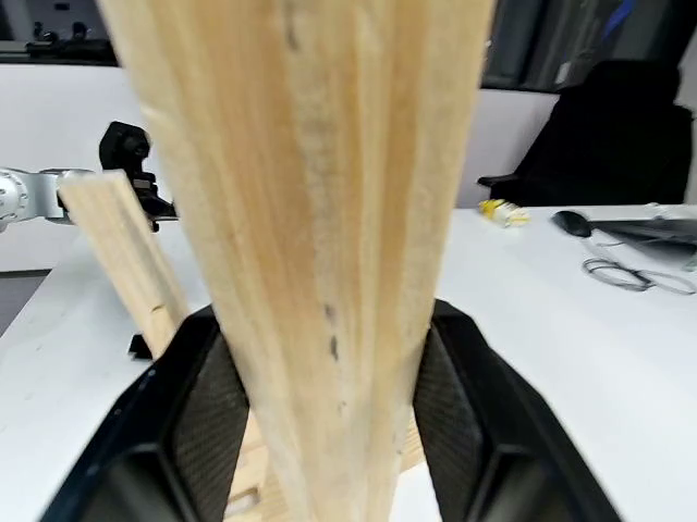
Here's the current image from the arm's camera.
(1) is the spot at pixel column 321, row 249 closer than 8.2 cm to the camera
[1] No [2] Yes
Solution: 2
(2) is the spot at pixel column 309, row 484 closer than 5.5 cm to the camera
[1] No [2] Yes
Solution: 1
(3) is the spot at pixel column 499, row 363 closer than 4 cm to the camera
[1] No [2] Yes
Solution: 1
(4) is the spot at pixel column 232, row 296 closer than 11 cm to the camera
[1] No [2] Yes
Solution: 2
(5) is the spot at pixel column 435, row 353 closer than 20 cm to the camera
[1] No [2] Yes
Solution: 2
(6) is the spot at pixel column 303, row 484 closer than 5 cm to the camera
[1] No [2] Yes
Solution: 1
